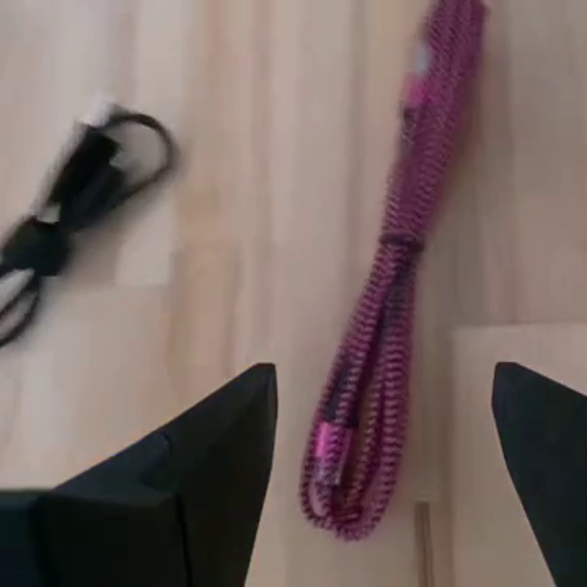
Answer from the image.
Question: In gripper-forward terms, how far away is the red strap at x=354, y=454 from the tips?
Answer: 2.8 centimeters or so.

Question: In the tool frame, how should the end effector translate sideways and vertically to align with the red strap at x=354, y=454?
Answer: Move 0.7 centimeters to the left and 3.6 centimeters down.

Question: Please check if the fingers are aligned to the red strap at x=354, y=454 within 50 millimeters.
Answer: Yes

